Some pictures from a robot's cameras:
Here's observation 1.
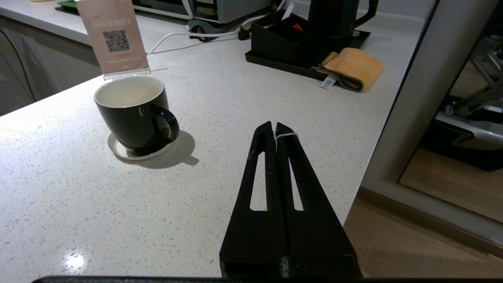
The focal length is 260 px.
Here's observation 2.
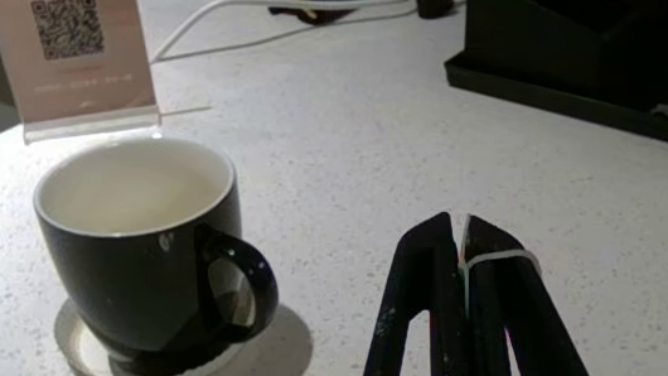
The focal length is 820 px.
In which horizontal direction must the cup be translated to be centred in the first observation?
Right.
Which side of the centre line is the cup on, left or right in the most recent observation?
Left.
